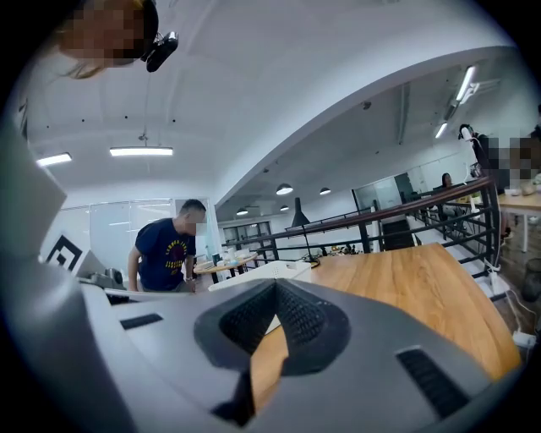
Of the two, the surface at x=171, y=169 and the basket seen at x=262, y=271, which is closest to the camera?
Answer: the basket seen at x=262, y=271
How much farther off is the surface at x=248, y=221 than the surface at x=374, y=119?
Answer: 3.68 m
Is the separation between the surface at x=249, y=123 and the camera under 5 m?
Answer: yes
For this image, determine the depth of the surface at x=210, y=191.
Answer: 3.36 m
